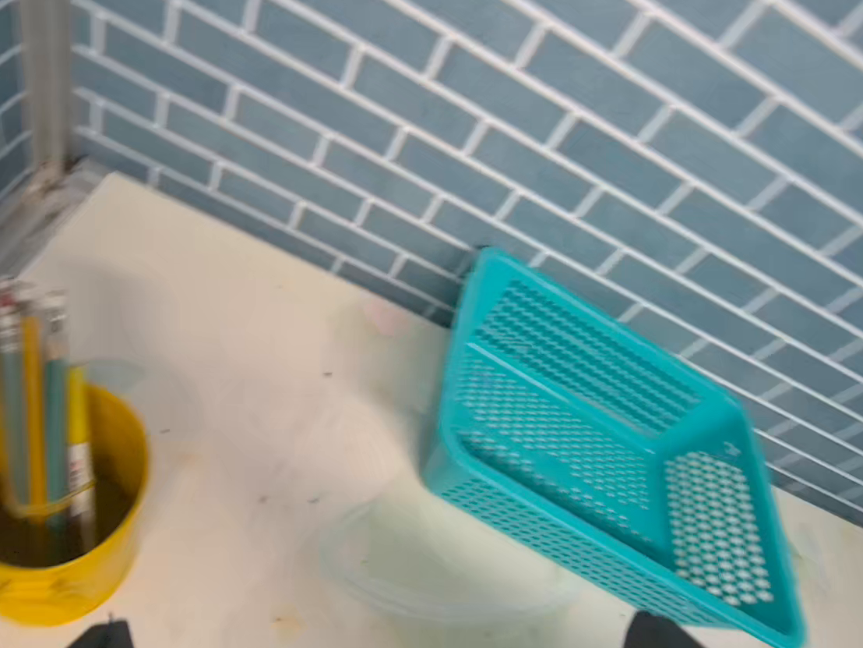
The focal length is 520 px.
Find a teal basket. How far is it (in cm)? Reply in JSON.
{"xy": [593, 451], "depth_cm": 61.5}
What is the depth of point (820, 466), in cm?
71.7
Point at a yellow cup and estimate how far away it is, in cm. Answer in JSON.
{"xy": [54, 595], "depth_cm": 28.2}
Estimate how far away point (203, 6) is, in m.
0.434
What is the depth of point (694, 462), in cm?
61.7
